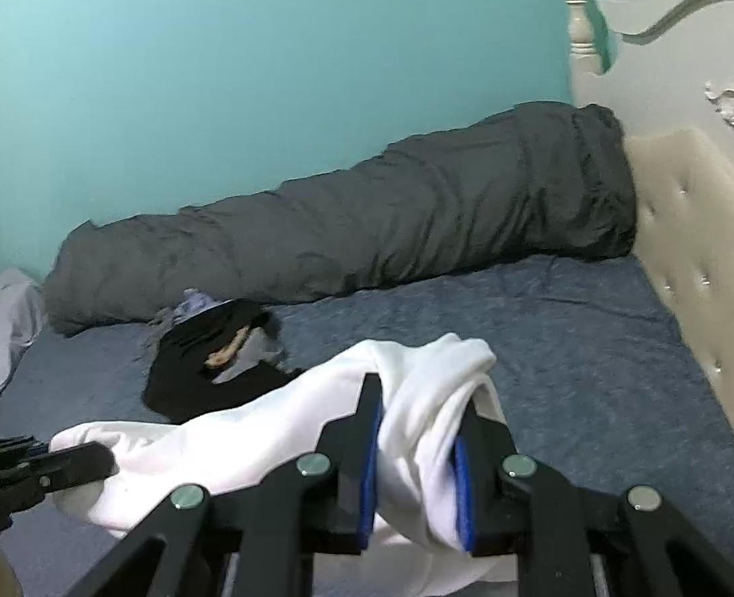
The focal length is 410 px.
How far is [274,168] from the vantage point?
1071 millimetres

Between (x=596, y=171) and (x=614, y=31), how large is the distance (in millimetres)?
274

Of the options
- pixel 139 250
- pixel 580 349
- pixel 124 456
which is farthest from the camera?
pixel 139 250

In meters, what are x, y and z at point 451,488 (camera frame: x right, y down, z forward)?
(0.017, 0.041, 0.082)

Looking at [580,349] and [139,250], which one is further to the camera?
[139,250]

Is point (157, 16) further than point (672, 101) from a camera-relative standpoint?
Yes

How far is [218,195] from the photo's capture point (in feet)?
3.753

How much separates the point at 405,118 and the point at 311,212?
32.3 cm

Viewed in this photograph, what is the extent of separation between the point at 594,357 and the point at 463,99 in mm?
660

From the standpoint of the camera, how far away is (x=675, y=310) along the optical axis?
0.569m

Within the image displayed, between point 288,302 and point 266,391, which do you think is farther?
point 288,302

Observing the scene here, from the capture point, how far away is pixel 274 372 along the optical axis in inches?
29.75

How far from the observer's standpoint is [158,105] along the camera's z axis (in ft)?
3.199

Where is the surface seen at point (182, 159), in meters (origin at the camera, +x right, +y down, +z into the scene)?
(-0.547, -0.393, 1.079)

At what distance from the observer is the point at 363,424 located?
8.9 cm

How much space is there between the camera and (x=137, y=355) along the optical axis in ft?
3.221

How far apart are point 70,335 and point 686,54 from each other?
1.713 metres

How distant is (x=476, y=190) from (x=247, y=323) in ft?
1.745

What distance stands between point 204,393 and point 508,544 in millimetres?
718

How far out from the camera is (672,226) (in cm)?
53.1

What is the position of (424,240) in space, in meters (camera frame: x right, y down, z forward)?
(0.115, -0.118, 0.829)

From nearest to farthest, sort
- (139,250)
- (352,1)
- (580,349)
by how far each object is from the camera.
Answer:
(580,349)
(352,1)
(139,250)

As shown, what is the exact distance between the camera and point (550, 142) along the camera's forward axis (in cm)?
69.0
